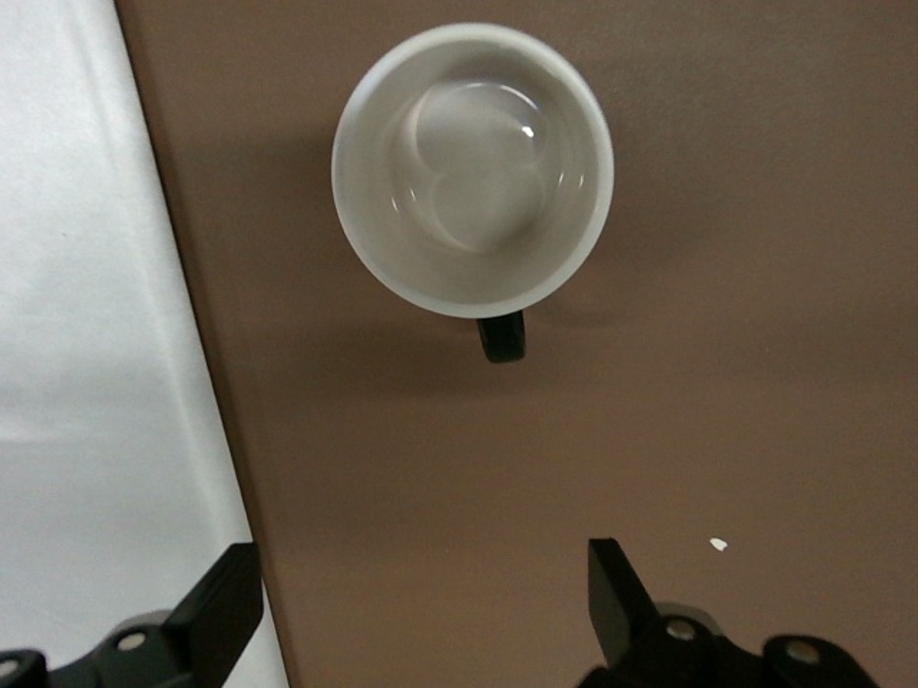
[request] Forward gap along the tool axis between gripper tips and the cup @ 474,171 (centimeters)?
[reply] Approximately 11.9 cm.
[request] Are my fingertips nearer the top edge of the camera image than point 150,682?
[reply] Yes.
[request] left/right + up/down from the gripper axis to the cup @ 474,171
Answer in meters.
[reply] Right 0.017 m, up 0.131 m.
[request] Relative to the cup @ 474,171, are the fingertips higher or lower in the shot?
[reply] Lower.
